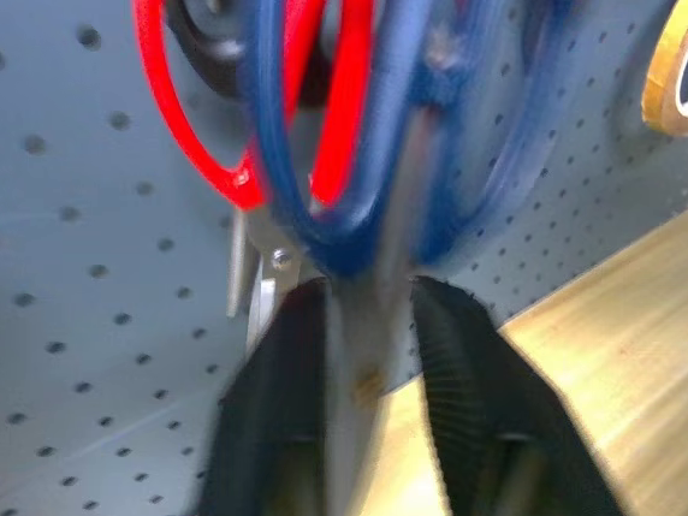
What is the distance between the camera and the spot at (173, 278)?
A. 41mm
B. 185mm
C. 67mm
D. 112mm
B. 185mm
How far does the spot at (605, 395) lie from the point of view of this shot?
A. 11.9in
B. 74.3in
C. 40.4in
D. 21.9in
A. 11.9in
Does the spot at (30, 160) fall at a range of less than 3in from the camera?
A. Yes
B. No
B. No
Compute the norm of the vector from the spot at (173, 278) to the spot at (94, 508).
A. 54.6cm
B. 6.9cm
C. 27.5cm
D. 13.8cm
D. 13.8cm
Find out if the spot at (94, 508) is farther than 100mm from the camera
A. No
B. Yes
B. Yes
